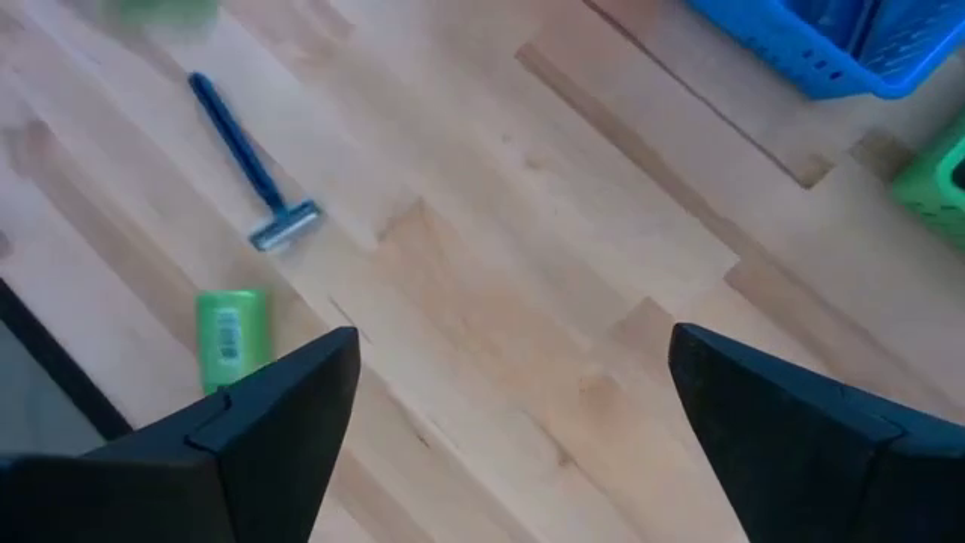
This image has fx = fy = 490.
Give me the side offset to the blue basket at (915, 32), measured from the fingertips. Report lengths in millimeters.
Roughly 166 mm right.
Is the gripper more to the left than the green basket at (926, 190) is?
Yes
Robot self-check: advance 240 mm in gripper direction; still short of the blue basket at (915, 32)?
No
